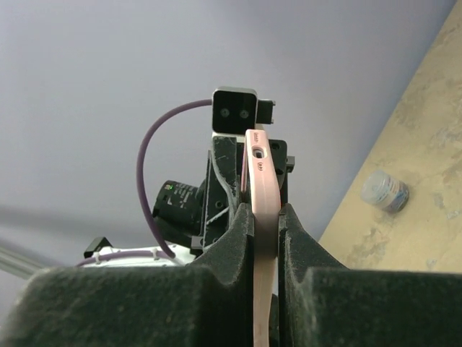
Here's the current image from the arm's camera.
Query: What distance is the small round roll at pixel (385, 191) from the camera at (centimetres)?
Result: The camera is 49.6 centimetres from the small round roll at pixel (385, 191).
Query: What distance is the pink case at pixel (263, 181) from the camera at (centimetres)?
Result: The camera is 13.2 centimetres from the pink case at pixel (263, 181).
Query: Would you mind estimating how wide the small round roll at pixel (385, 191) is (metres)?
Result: 0.072 metres
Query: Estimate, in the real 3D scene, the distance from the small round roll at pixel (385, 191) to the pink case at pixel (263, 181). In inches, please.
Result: Looks like 16.1 inches.
